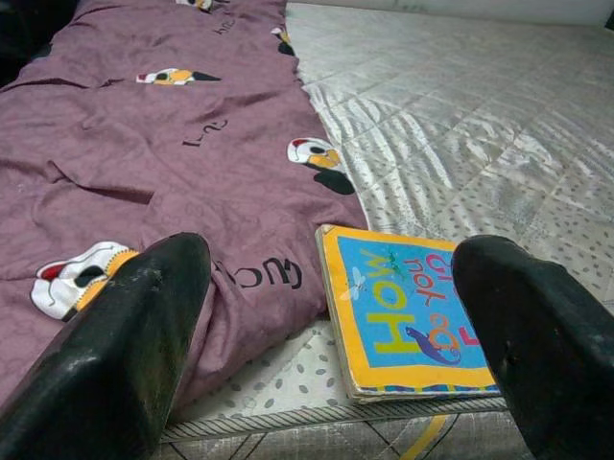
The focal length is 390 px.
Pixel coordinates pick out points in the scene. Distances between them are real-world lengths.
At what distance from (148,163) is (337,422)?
13.28 inches

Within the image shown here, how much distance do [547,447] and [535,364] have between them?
0.57 inches

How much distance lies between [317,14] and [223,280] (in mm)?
1122

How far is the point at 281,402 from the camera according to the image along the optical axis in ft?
0.910

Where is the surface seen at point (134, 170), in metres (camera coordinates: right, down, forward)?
(-0.194, -0.067, 0.429)

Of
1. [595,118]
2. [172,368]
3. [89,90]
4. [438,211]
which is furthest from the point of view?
[595,118]

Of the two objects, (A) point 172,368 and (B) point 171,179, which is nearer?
(A) point 172,368

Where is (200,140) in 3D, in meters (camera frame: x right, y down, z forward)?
(-0.142, -0.116, 0.499)

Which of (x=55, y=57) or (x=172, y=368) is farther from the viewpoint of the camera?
(x=55, y=57)

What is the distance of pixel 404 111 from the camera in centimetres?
69.2

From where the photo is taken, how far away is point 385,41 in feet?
3.340

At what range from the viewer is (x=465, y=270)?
94 millimetres

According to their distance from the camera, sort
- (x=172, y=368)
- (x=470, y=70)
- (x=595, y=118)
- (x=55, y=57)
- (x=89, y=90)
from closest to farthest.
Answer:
(x=172, y=368)
(x=89, y=90)
(x=55, y=57)
(x=595, y=118)
(x=470, y=70)

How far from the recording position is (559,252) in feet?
1.454

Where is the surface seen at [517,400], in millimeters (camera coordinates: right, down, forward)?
(39, 32, 73)

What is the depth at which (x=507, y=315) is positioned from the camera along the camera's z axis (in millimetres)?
75

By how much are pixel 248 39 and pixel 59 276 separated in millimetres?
670

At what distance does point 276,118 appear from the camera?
564 millimetres

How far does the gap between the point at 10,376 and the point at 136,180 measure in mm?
231

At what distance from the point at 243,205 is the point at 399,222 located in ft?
0.627

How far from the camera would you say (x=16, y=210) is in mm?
371

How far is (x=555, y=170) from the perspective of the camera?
59.0cm

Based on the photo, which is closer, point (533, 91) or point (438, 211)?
point (438, 211)
